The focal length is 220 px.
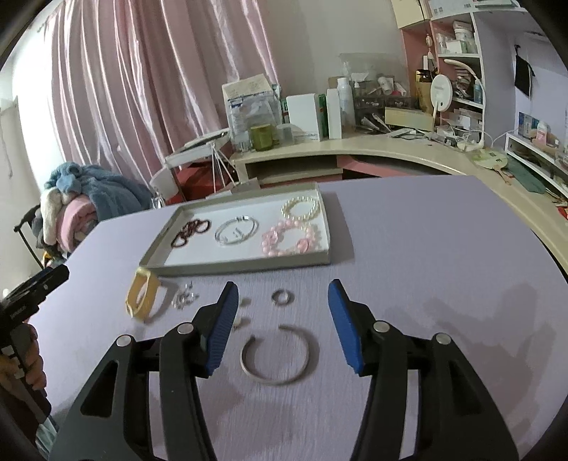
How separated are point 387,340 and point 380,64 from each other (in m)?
1.200

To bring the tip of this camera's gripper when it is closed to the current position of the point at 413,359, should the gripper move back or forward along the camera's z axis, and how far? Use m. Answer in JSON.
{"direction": "back", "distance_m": 0.067}

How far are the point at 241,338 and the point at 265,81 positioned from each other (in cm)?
92.5

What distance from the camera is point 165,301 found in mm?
264

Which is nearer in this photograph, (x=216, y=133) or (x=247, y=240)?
(x=247, y=240)

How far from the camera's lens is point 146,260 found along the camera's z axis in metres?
0.316

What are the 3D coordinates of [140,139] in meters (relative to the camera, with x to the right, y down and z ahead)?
(-0.799, -0.509, 0.951)

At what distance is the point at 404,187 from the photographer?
38.9 centimetres

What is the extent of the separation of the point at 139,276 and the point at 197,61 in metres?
1.033

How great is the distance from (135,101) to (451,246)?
54.52 inches

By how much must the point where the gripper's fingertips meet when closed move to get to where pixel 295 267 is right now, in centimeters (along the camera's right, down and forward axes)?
(1.4, 1.1, 14.9)

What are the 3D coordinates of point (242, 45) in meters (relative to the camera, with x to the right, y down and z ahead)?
(-0.203, -0.908, 0.776)

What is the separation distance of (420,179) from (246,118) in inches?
24.70

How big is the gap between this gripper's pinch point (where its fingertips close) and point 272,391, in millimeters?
112

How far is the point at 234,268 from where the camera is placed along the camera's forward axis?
0.277m

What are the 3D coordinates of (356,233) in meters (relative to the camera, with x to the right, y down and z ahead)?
(0.108, 0.004, 0.309)

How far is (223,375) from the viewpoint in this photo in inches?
6.91

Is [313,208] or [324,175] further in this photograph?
[324,175]

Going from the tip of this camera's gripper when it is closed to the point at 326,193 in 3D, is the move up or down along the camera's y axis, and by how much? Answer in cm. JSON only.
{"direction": "up", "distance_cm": 10.8}

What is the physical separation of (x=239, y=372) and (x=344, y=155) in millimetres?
726

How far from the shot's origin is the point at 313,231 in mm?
316

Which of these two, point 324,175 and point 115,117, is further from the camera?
point 115,117

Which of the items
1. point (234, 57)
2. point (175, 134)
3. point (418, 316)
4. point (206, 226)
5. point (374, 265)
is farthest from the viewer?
point (175, 134)

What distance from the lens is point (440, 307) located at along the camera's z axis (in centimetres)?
18.4

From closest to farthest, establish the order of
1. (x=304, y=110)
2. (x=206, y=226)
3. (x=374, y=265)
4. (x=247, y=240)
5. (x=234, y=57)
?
1. (x=374, y=265)
2. (x=247, y=240)
3. (x=206, y=226)
4. (x=304, y=110)
5. (x=234, y=57)

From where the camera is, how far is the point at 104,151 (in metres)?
1.002

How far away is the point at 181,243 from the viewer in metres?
0.369
